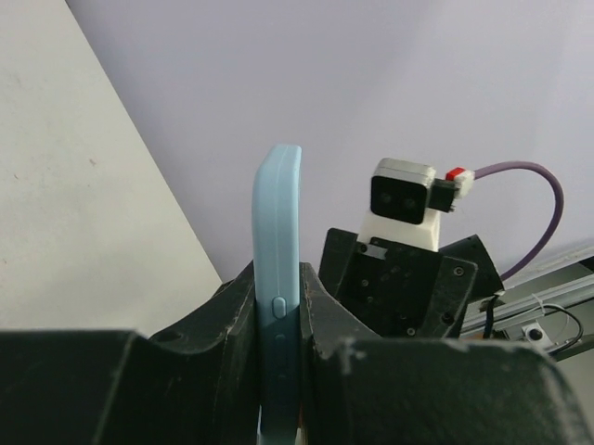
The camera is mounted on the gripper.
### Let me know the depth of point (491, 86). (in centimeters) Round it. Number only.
73

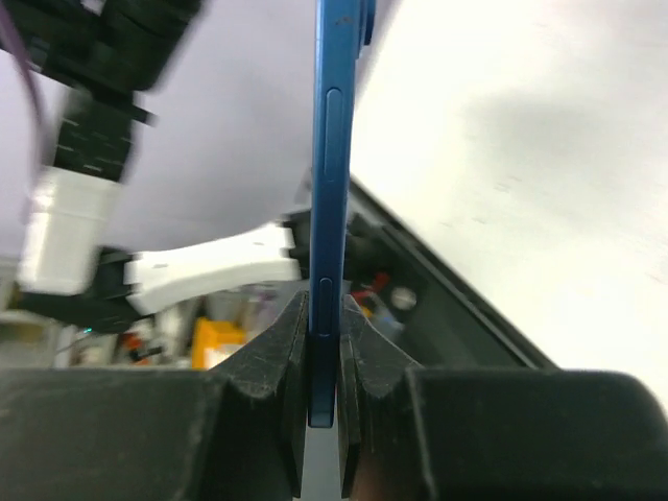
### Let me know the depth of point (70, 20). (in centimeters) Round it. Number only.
26

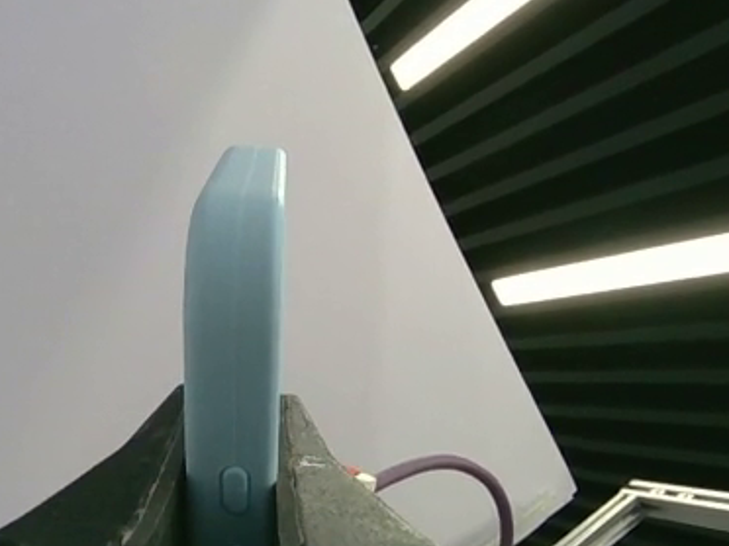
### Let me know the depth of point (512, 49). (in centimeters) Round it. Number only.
254

